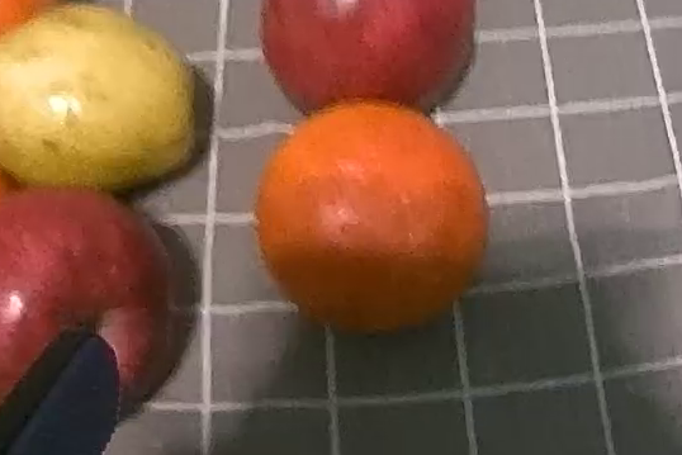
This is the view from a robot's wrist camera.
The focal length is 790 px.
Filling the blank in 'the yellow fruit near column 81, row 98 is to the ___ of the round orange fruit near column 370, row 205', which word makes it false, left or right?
Right.
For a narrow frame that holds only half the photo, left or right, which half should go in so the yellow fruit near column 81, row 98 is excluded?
Right.
